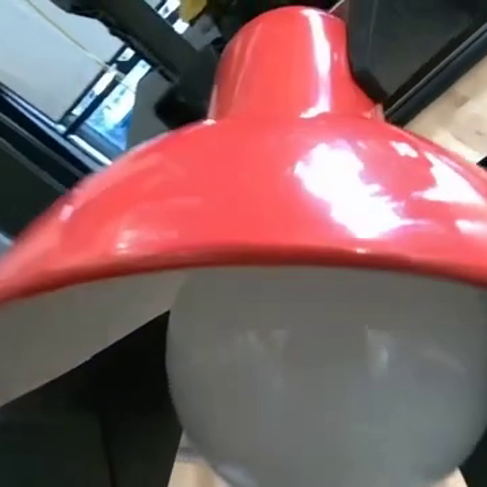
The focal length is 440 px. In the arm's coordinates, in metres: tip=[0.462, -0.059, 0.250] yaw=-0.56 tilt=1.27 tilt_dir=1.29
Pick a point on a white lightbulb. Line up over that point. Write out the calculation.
White lightbulb: pixel (328, 365)
Where the gripper would land: right of the picture
Gap right in the picture ≈ 0.020 m (measured parallel to the ground, though from here the point appears left of the landing spot)
Gap up in the picture ≈ -0.032 m
Picture right, in the arm's axes = (cos(yaw), sin(yaw)) = (cos(-0.56), sin(-0.56)) = (0.847, -0.531)
Picture up, in the arm's axes = (-sin(yaw), cos(yaw)) = (0.531, 0.847)
Move = gap right × picture right + gap up × picture up = 0.020 × (0.847, -0.531) + (-0.032) × (0.531, 0.847) = (0.000, -0.038) m
New position = tip + move = (0.462, -0.059) + (0.000, -0.038) = (0.462, -0.097) m
Length of the move = √(0.000² + (-0.038)²) = 0.038 m
Lined up already (within 0.02 m)? 0.038 ≥ 0.02, so no
